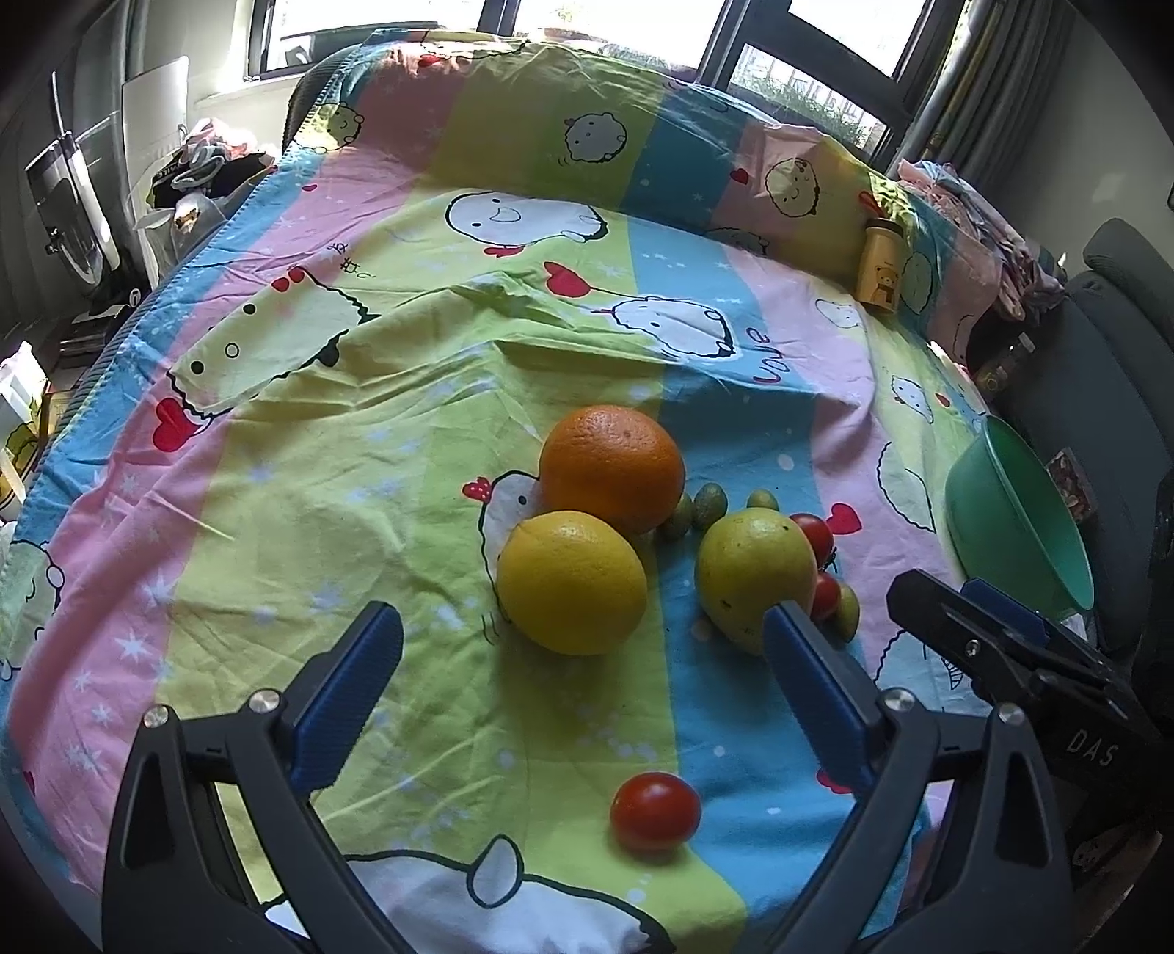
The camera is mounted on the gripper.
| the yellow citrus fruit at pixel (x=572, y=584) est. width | 5.4 cm |
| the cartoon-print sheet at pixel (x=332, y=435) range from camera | 20.1 cm |
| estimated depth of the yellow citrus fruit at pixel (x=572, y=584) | 14.5 cm |
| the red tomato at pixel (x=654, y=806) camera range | 12.0 cm |
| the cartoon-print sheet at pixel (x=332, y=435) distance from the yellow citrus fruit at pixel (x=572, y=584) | 14.9 cm |
